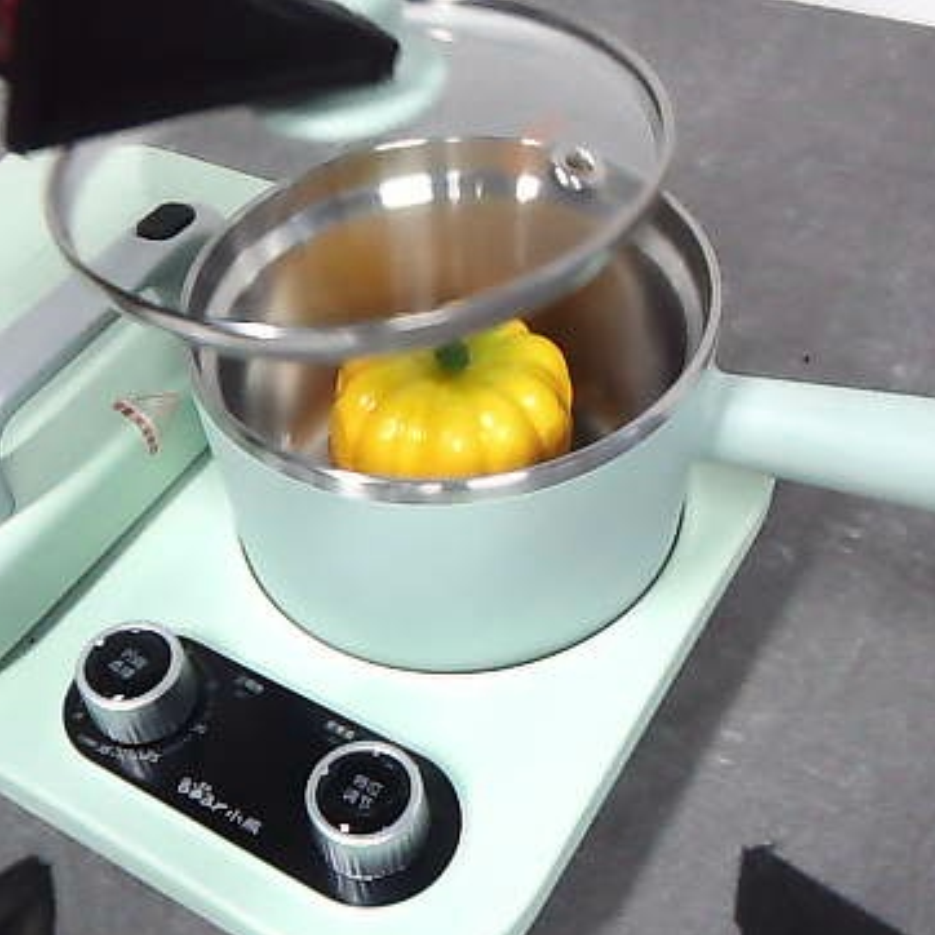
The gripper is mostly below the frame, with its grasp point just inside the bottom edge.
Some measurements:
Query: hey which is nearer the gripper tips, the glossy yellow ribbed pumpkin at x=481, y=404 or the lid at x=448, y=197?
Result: closer: the glossy yellow ribbed pumpkin
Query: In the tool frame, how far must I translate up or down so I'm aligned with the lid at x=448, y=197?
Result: up 61 mm
